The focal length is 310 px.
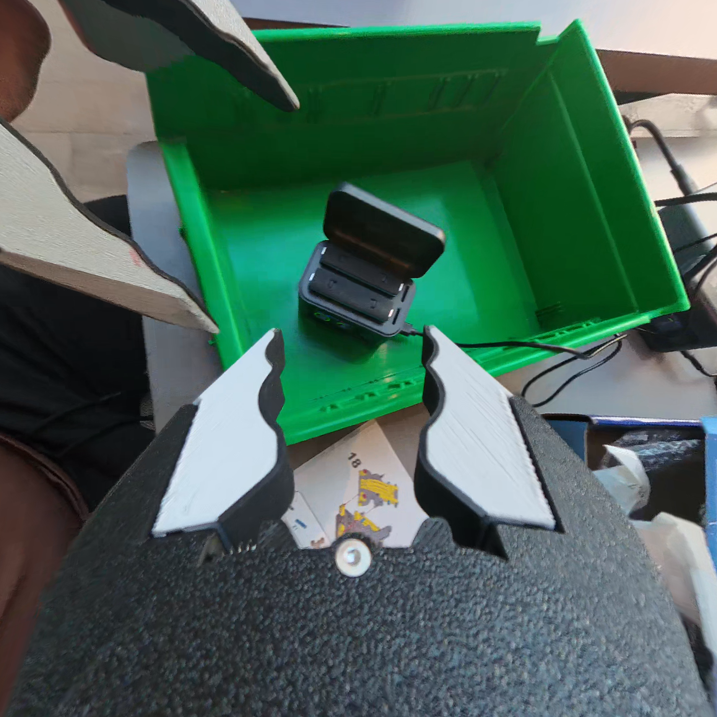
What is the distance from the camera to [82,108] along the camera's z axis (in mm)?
895

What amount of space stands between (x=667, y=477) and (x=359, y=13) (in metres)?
0.42

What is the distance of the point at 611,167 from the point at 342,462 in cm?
29.0

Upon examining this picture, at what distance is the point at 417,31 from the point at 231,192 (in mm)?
164

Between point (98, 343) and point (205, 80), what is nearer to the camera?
point (205, 80)

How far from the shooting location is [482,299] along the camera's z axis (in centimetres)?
28.8

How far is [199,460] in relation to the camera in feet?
0.24

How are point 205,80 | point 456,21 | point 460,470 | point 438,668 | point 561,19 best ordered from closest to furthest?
1. point 438,668
2. point 460,470
3. point 205,80
4. point 456,21
5. point 561,19

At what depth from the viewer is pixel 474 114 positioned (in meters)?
0.26

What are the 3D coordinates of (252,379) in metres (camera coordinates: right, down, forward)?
(-0.034, 0.007, 0.099)

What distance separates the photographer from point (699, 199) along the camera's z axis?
250 millimetres

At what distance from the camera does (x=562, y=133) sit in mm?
240

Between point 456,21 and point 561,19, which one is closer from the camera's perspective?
point 456,21

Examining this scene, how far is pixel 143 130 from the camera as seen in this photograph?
91.9 cm

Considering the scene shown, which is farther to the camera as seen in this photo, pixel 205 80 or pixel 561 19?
pixel 561 19

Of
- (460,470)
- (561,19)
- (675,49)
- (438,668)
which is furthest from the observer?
(675,49)

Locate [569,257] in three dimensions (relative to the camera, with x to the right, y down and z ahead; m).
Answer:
(0.176, -0.085, 0.260)

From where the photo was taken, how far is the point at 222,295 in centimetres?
19.5

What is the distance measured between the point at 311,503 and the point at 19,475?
21.5cm

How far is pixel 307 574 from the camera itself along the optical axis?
4.9 cm

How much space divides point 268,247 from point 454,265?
166mm

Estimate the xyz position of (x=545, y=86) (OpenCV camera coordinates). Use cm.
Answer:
(14.6, -21.1, 24.2)

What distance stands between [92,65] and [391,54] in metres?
1.28
